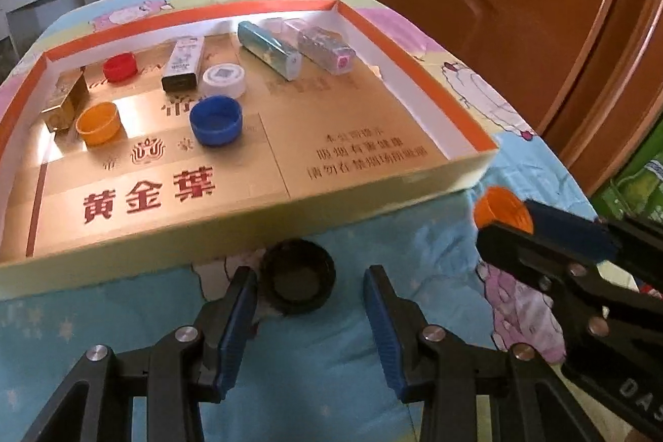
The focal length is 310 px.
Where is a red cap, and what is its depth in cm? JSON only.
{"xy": [119, 67], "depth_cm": 20.1}
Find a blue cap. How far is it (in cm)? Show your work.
Pixel: (215, 119)
Edge pixels: (191, 127), (242, 114)
Apparent size = sqrt((242 - 191)**2 + (127 - 114)**2) = 53 px
Actual size ~ 3.0 cm
Distance from the camera = focal length * actual size / apparent size = 310 * 3.0 / 53 = 17.5 cm
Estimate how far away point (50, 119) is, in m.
0.150
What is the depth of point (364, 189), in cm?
12.7
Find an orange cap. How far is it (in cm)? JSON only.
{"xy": [497, 204], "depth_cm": 12.4}
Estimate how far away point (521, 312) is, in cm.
12.5
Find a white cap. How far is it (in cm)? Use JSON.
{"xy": [224, 78], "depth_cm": 18.7}
